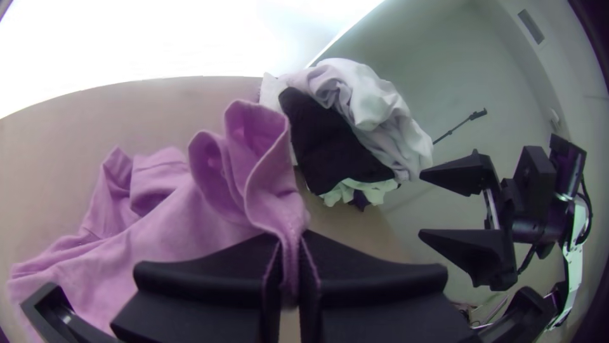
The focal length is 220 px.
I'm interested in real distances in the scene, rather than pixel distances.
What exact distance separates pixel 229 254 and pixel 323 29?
29.78 inches

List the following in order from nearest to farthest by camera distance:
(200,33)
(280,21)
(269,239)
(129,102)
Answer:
1. (269,239)
2. (129,102)
3. (200,33)
4. (280,21)

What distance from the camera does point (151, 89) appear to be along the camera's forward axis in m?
0.241

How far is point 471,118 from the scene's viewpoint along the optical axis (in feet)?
3.217

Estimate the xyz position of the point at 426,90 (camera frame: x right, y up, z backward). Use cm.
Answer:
(94.4, 58.4, -120.5)

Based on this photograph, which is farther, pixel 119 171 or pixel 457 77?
pixel 457 77

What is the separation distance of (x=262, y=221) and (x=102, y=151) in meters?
0.198

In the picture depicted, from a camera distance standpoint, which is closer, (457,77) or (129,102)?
(129,102)

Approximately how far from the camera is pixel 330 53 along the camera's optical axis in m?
0.744

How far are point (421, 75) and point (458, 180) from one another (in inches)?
56.50

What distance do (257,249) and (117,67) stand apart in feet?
1.383

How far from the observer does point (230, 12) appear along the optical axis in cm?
36.1

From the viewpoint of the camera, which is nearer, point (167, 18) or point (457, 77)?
point (167, 18)

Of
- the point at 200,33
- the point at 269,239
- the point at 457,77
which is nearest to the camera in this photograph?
the point at 269,239

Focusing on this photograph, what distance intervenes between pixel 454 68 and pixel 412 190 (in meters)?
0.967

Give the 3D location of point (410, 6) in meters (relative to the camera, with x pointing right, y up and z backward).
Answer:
(0.788, 1.094, -0.930)

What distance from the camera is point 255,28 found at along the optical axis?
45.2cm

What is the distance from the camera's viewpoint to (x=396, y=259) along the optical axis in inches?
17.77

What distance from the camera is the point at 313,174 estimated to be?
298 millimetres

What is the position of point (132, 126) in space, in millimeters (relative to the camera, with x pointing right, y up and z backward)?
(-181, 57, -202)

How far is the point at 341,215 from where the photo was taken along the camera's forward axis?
1.266 feet

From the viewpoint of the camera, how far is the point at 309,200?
34.4cm

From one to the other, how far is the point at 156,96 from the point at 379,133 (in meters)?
0.336
